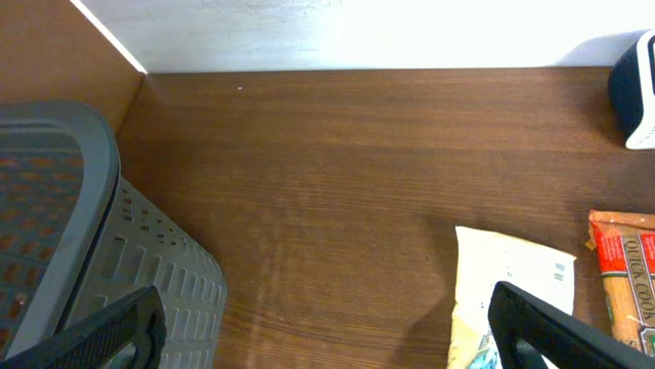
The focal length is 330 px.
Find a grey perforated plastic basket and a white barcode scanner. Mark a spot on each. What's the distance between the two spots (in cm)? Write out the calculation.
Grey perforated plastic basket: pixel (92, 244), depth ≈ 16.8 cm
White barcode scanner: pixel (630, 85), depth ≈ 40.7 cm
Gap in the image plane ≈ 51.8 cm
Depth gap = 40.7 − 16.8 = 23.9 cm
Distance = √(gap in the image plane² + depth gap²) = √(51.8² + 23.9²) = 57.0 cm
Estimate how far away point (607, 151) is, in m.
0.433
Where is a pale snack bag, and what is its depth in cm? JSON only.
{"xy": [498, 256], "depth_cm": 35.1}
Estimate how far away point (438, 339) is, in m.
0.372
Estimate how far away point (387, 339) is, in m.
0.380
